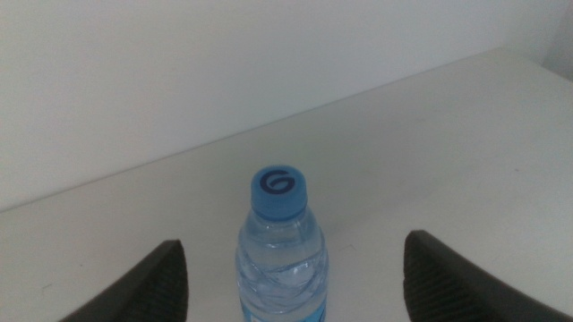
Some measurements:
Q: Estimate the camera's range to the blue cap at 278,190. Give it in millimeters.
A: ~224 millimeters
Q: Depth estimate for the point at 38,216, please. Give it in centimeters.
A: ~43.3 centimeters
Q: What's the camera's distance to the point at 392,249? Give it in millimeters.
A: ~391 millimeters
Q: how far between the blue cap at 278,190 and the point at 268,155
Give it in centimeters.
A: ~28.1 centimeters
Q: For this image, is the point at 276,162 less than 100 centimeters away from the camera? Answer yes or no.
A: Yes
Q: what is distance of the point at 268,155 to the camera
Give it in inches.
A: ~19.8 inches
